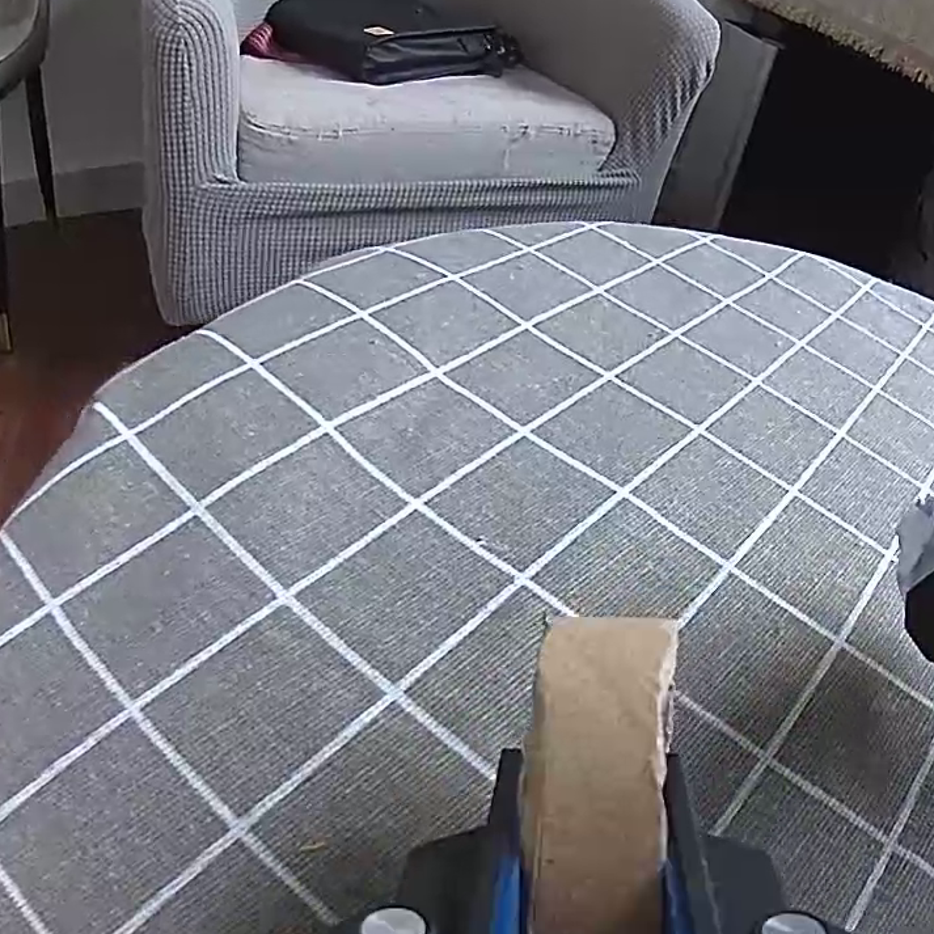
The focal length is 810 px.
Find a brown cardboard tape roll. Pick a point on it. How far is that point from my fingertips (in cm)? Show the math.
Where the fingertips would meet: pixel (586, 783), depth: about 13.1 cm
Brown cardboard tape roll: pixel (605, 672), depth: about 10.8 cm
Ahead = object depth - fingertip depth = 10.8 - 13.1 = -2.3 cm
Right of the fingertips: about 0.3 cm
Down from the fingertips: about -2.1 cm
Total distance = sqrt(ahead^2 + right^2 + down^2) = sqrt((-2.3)^2 + 0.3^2 + (-2.1)^2) = 3.1 cm
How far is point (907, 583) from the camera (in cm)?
16.1
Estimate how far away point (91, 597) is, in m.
0.15
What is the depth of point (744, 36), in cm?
120.6
